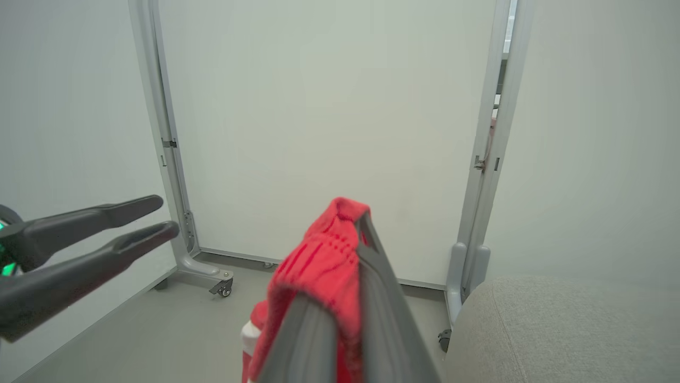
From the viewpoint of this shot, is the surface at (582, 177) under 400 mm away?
no

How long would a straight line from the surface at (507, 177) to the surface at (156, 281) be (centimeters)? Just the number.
109.9

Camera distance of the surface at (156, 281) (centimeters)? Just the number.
82.6

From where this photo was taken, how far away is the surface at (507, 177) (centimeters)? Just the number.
68.9

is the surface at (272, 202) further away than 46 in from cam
no

